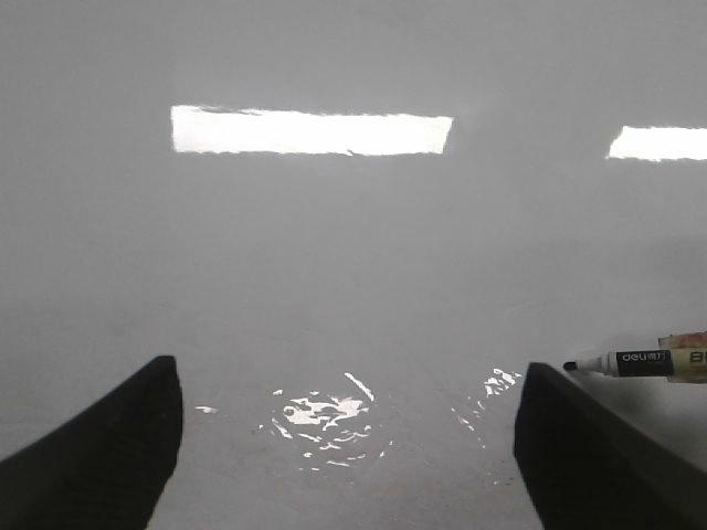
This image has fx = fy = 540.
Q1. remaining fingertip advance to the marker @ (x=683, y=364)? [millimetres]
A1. 129 millimetres

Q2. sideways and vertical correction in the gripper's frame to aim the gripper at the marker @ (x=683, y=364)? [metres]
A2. 0.161 metres right; 0.077 metres down

